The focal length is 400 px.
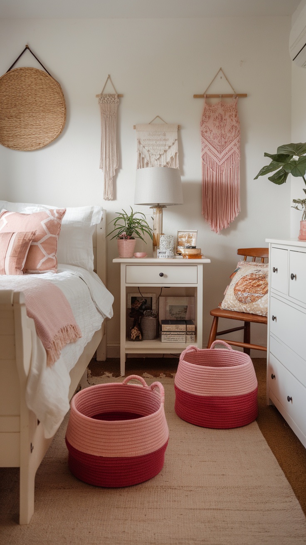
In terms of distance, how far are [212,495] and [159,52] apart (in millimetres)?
2699

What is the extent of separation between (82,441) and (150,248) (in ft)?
5.68

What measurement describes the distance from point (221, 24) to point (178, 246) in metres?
1.56

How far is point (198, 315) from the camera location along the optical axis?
249cm

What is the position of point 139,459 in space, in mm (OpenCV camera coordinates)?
(-43, 613, 1317)

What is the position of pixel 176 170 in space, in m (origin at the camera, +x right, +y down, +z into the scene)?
(0.15, -0.65, 2.56)

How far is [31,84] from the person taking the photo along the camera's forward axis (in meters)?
2.79

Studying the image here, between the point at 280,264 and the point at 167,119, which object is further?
the point at 167,119

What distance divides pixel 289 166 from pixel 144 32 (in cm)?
163

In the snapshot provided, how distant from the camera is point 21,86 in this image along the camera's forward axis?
9.17ft

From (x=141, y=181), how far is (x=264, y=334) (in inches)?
54.6

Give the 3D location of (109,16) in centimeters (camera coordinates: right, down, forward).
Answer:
(-30, -175, 275)

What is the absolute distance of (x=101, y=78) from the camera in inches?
110

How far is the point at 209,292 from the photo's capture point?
289 centimetres

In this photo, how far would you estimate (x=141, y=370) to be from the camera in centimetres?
263

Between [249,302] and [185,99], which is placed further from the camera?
[185,99]

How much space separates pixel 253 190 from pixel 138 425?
6.60 feet

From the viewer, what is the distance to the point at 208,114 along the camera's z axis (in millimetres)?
2783

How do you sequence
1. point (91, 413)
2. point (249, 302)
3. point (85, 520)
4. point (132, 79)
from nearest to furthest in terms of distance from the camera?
point (85, 520), point (91, 413), point (249, 302), point (132, 79)

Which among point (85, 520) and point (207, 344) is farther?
point (207, 344)

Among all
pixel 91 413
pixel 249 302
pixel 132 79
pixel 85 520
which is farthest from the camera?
pixel 132 79

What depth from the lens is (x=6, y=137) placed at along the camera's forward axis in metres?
2.82

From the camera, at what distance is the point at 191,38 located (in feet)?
9.10
